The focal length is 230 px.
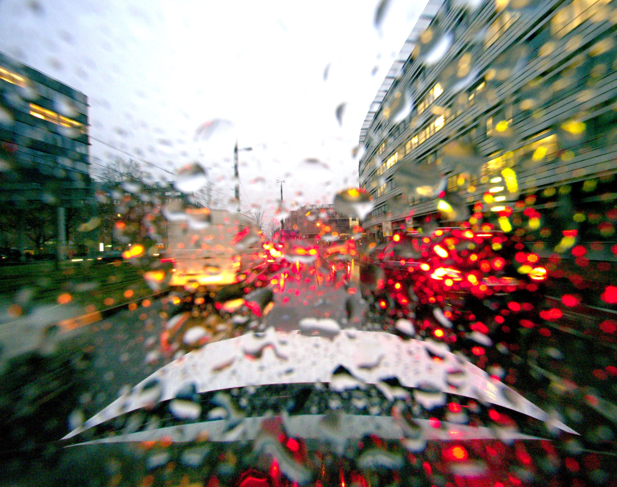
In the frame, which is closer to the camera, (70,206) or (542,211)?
(542,211)

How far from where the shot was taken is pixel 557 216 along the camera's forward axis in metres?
12.2

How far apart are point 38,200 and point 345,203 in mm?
48068

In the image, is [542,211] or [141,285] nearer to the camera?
[141,285]

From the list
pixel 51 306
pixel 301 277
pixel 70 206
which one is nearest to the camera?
pixel 51 306

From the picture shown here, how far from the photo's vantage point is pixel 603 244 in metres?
12.0

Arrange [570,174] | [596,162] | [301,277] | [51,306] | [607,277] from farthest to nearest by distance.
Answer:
[301,277] > [570,174] > [596,162] > [607,277] > [51,306]

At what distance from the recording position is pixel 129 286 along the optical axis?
883cm

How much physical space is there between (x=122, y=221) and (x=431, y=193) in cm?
5775

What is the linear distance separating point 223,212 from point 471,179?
14673mm

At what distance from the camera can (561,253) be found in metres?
13.4

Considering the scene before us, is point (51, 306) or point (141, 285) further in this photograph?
point (141, 285)

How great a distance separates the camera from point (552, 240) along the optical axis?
14597 mm

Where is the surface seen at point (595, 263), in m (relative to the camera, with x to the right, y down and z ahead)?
(14.01, 1.06, 11.45)

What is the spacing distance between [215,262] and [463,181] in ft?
49.1

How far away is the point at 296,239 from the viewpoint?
29661 mm

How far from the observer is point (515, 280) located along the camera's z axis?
118 inches

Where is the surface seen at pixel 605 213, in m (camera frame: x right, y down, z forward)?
(15.53, -1.50, 12.26)

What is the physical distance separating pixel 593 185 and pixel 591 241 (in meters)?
2.98

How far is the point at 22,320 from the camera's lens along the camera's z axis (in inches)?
79.6

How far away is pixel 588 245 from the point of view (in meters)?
12.5

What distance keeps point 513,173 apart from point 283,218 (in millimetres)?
22236

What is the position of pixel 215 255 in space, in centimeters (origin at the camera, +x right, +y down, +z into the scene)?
(-257, 33, 607)
